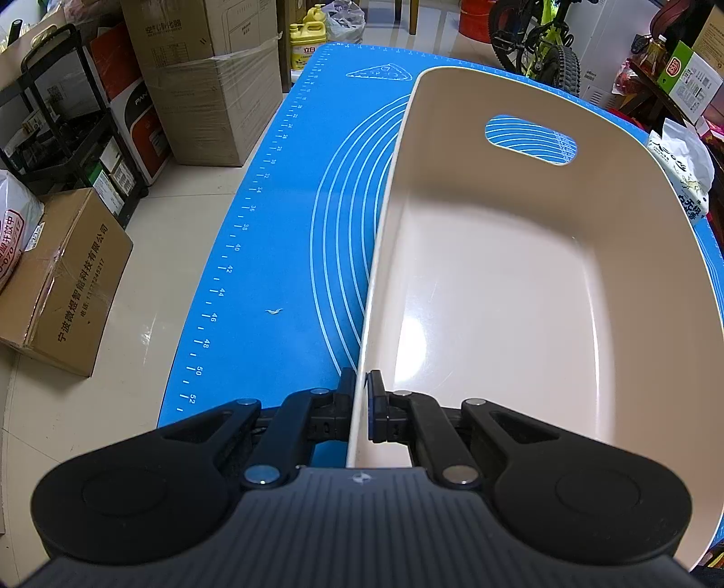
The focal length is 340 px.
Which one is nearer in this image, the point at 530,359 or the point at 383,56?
the point at 530,359

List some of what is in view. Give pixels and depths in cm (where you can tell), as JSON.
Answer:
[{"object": "blue mat", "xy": [281, 253], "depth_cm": 24.9}, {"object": "beige plastic basket", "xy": [520, 294], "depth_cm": 24.7}, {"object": "black cart", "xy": [68, 131]}, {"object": "bicycle", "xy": [543, 40], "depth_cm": 64.7}]

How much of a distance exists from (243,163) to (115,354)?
0.66 metres

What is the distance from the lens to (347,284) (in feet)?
0.79

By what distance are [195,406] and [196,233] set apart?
74.4 centimetres

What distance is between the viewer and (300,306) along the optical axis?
0.23 m

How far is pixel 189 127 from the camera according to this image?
782 mm

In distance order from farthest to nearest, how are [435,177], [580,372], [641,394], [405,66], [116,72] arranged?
[116,72]
[405,66]
[435,177]
[580,372]
[641,394]

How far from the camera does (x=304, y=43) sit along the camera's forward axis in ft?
3.41

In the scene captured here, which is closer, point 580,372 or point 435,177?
point 580,372

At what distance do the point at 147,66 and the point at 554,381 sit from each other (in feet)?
3.36

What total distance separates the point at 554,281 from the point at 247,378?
0.25m

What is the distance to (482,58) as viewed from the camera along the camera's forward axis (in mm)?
1449

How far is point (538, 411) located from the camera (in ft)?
0.68

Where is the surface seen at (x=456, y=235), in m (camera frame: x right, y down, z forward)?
(0.076, -0.050, 0.268)

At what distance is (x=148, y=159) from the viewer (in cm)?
81.6

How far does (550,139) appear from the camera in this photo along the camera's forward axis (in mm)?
355

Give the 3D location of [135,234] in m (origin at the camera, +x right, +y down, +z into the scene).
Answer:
(-0.661, -0.177, 0.799)
